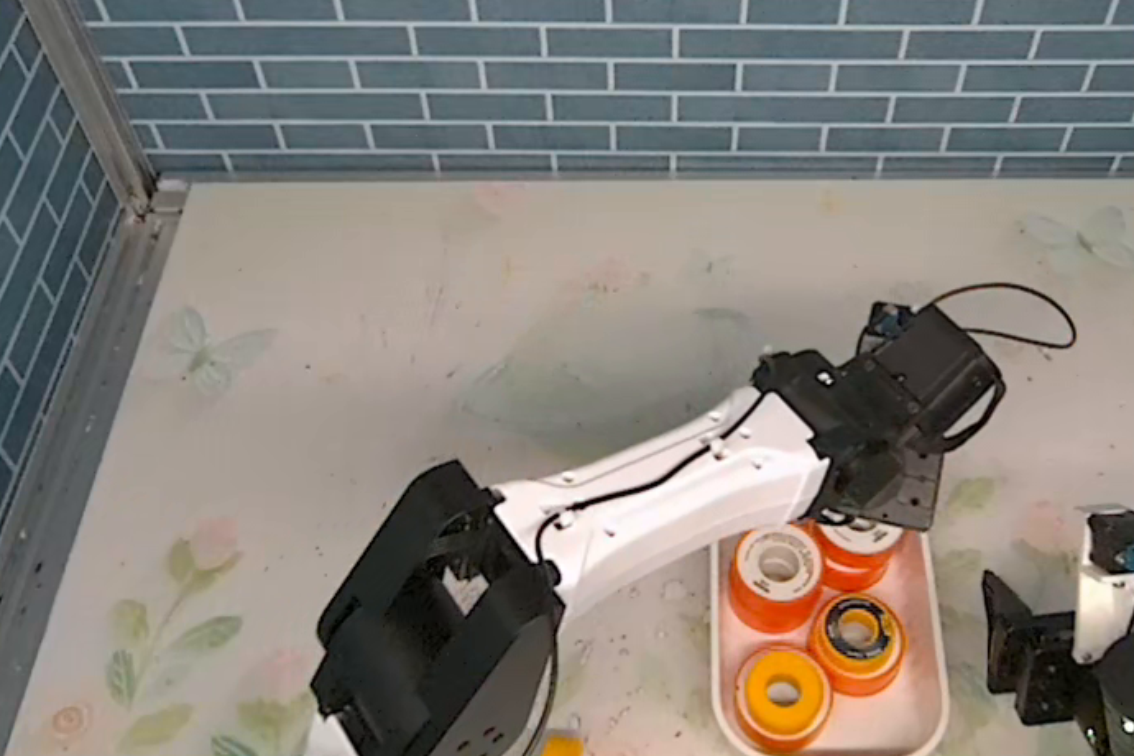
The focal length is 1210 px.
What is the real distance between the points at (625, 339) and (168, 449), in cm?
41.0
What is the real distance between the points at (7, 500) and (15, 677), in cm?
18.3
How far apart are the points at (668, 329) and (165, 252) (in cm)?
50.0
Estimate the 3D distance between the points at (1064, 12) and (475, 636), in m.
0.859
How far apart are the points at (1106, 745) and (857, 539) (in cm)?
26.6
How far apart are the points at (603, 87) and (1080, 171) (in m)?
0.511
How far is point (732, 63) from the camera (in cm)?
117.0
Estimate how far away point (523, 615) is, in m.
0.498
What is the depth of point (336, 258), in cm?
117.7
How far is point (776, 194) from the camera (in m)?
1.234
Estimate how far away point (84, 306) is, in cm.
118.8
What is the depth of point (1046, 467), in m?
1.028
